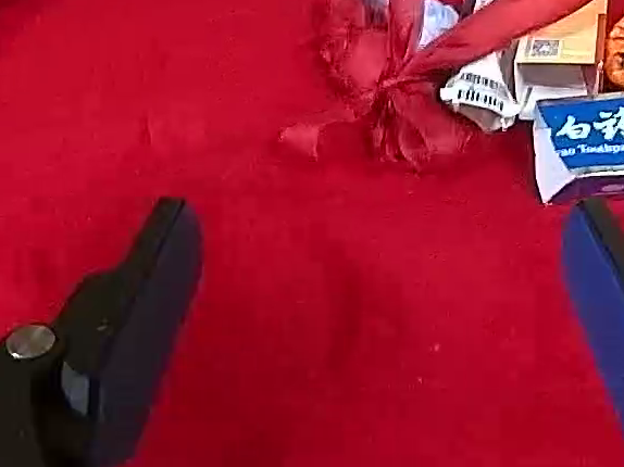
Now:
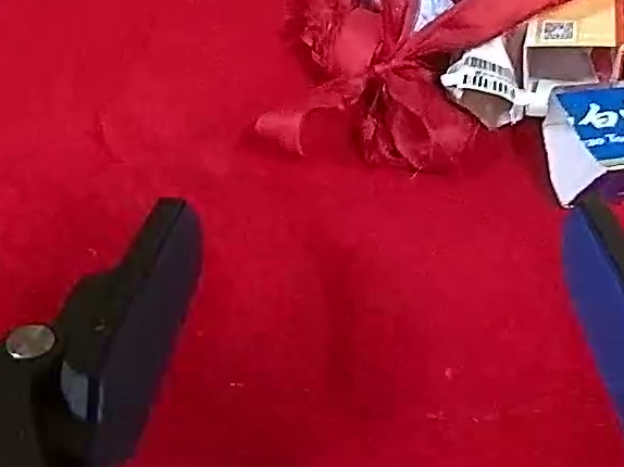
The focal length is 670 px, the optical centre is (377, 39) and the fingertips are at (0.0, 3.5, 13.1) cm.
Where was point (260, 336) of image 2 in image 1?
[270, 333]
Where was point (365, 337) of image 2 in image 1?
[368, 334]
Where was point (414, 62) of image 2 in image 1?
[417, 77]
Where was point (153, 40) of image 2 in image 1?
[174, 56]
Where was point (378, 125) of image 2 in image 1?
[385, 134]
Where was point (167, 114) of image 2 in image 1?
[188, 126]
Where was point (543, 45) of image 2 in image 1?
[531, 61]
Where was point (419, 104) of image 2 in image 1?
[419, 117]
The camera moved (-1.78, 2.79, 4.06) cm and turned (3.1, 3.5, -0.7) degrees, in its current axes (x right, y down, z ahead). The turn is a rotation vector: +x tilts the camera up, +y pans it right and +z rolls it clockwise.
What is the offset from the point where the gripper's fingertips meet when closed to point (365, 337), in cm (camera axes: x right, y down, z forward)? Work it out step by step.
Same point in image 1: (368, 334)
Lens distortion: large, but it has little effect on this depth
Without the rotation = (368, 334) rotated by (-3.1, -3.5, 0.7) degrees = (322, 379)
Parallax in x = 322 - 365 = -43 px
Pixels from centre = 322 - 377 = -55 px
Depth = (focal length * move right - pixels from centre * move ahead) / parallax = (670 * (-1.78) - (-55) * 4.06) / (-43) = (-1192.6 - (-223.3)) / (-43) = -969.3 / (-43) = 22.5 cm
Right of the camera ~ -0.4 cm
Down from the camera ~ 10.8 cm
Offset = (right, down, depth) - fingertips = (-0.4, 10.8, 22.5) - (0.0, 3.5, 13.1) = (-0.4, 7.3, 9.4) cm
Is that point where the fingertips would close? no
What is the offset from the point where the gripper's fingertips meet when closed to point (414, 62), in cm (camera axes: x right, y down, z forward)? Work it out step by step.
Same point in image 1: (417, 77)
Lens distortion: small
Without the rotation = (417, 77) rotated by (-3.1, -3.5, 0.7) degrees = (375, 114)
Parallax in y = 114 - 62 = 52 px
Pixels from centre = 114 - 39 = 75 px
Depth = (focal length * move down - pixels from centre * move ahead) / parallax = (670 * 2.79 - 75 * 4.06) / 52 = (1869.3 - 304.5) / 52 = 1564.8 / 52 = 30.1 cm
Right of the camera = (x - centre x) * depth / focal length = (414 - 377) * 30.1 / 670 = 1.7 cm
Down from the camera = (y - centre y) * depth / focal length = (62 - 39) * 30.1 / 670 = 1.0 cm
Offset = (right, down, depth) - fingertips = (1.7, 1.0, 30.1) - (0.0, 3.5, 13.1) = (1.7, -2.5, 17.0) cm
Is that point where the fingertips would close? no
